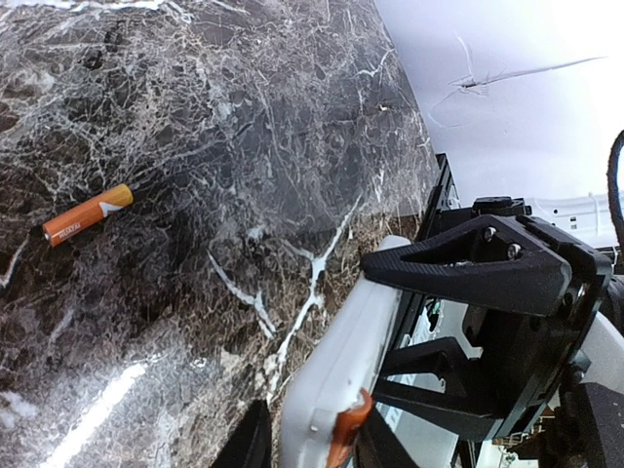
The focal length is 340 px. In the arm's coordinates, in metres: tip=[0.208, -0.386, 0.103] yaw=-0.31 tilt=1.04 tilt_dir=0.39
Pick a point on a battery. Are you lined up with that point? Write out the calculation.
Battery: pixel (61, 228)
Going straight down, the gripper lands at: (164, 365)
Offset right in the image ≈ -0.056 m
Offset up in the image ≈ 0.060 m
Image right, in the arm's axes = (cos(yaw), sin(yaw)) = (cos(-0.31), sin(-0.31)) = (0.952, -0.305)
Image up, in the arm's axes = (-sin(yaw), cos(yaw)) = (0.305, 0.952)
Move = offset right × image right + offset up × image up = -0.056 × (0.952, -0.305) + 0.060 × (0.305, 0.952) = (-0.035, 0.074) m
New position = tip + move = (0.208, -0.386) + (-0.035, 0.074) = (0.173, -0.312) m
Distance to move = √((-0.035)² + 0.074²) = 0.082 m
Lined up (within 0.02 m)? 0.082 ≥ 0.02, so no
